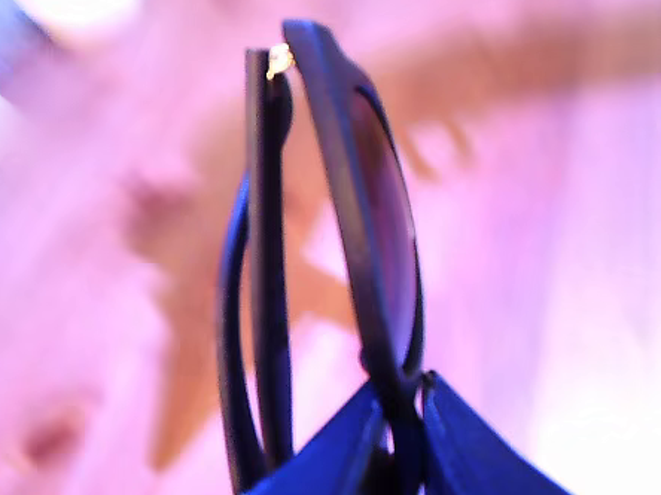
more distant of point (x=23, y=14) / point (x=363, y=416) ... point (x=23, y=14)
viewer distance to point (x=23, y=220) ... 44.4 centimetres
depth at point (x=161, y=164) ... 42.0 centimetres
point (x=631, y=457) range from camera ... 20.7 centimetres
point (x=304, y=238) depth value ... 32.9 centimetres
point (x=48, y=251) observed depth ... 41.2 centimetres
